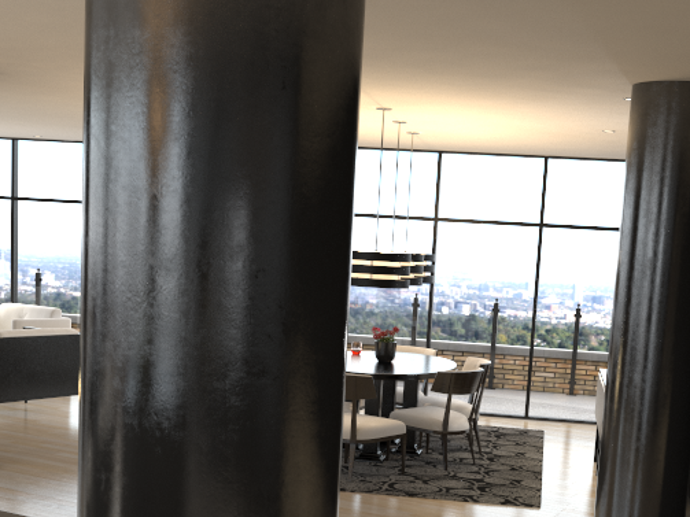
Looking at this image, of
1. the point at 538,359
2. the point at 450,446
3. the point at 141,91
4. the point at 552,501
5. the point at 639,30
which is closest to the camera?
the point at 141,91

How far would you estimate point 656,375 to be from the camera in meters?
6.99

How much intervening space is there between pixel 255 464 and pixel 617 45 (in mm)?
3155

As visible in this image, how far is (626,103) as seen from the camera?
8.12m

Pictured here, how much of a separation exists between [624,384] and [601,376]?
308 cm

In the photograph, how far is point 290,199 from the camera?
12.7ft

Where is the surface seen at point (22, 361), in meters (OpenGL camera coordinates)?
(-2.86, -0.92, -10.86)

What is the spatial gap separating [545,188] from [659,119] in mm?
5653

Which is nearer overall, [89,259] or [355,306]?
[89,259]

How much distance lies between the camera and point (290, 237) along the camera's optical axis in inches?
153

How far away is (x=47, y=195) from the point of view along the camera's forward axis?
14980 millimetres

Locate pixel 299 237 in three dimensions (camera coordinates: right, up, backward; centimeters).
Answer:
(-14, 6, -390)

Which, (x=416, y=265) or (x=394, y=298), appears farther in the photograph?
(x=394, y=298)

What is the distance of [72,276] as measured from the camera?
1494 cm

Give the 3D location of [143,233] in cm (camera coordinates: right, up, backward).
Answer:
(-62, 7, -382)

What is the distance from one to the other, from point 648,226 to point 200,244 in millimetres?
3900

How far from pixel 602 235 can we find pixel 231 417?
932cm

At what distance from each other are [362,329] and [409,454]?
129 inches

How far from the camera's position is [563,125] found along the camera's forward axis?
970 cm

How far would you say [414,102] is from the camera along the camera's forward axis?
881cm

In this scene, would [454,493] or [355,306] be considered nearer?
[454,493]

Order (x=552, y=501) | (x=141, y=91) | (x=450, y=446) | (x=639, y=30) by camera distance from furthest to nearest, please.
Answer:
(x=450, y=446) > (x=552, y=501) > (x=639, y=30) > (x=141, y=91)

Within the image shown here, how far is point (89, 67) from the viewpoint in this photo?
12.9 ft
